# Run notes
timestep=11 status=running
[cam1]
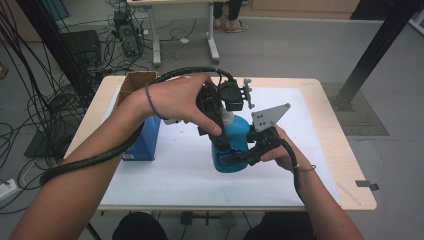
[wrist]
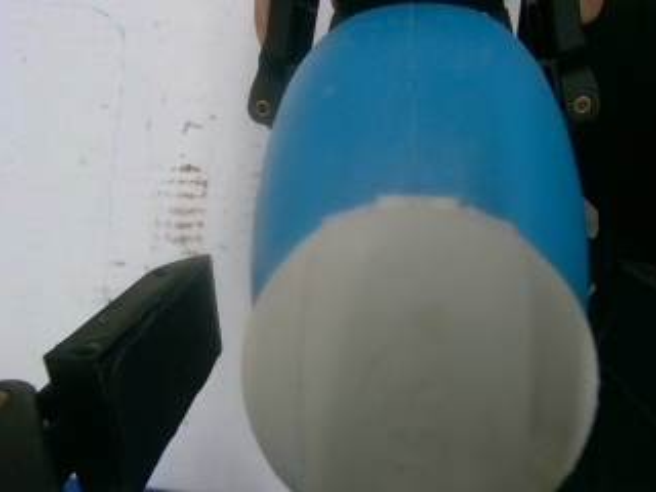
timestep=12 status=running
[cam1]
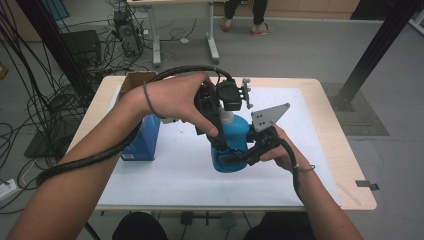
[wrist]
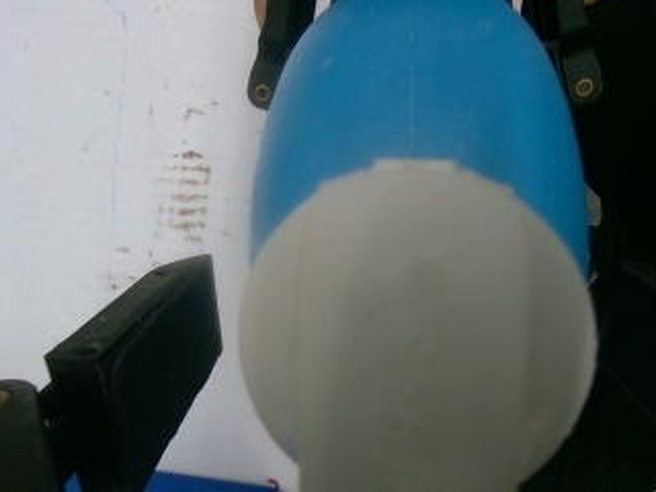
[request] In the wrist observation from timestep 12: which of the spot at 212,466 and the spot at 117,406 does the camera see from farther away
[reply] the spot at 212,466
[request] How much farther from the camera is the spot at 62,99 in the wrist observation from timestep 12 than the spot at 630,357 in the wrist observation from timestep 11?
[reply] 294 mm
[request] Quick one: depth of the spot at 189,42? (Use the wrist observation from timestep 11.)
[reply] 358 mm
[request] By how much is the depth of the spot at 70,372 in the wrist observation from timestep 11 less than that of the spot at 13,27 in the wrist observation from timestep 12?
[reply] 307 mm
